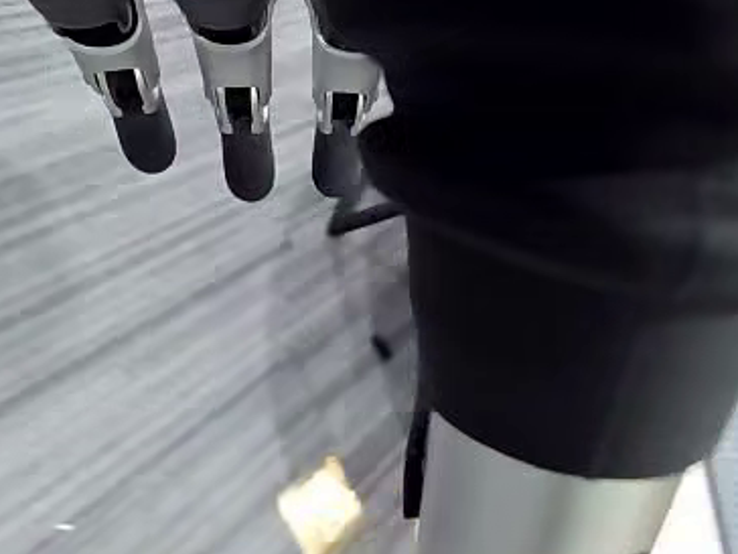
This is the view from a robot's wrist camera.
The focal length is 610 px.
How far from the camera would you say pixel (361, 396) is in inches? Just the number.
35.9
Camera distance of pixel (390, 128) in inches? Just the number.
2.6
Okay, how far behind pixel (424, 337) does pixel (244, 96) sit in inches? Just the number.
3.4
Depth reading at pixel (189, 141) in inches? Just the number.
30.1
